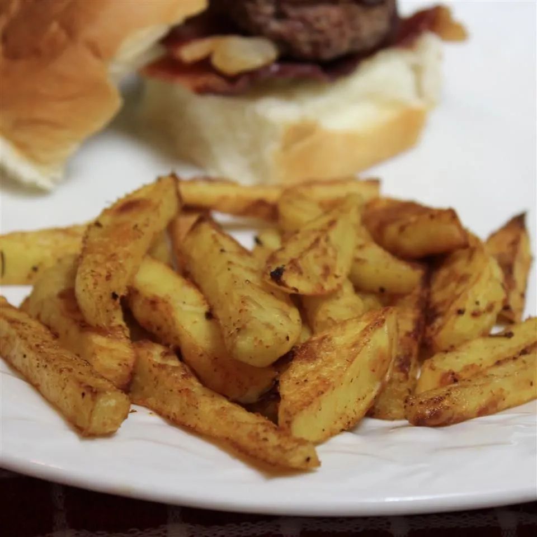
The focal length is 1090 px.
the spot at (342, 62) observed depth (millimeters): 355
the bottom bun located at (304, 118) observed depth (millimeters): 342
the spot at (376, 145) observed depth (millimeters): 353
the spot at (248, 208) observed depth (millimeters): 289
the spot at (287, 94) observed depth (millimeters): 349
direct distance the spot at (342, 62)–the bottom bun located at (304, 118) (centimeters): 2.7
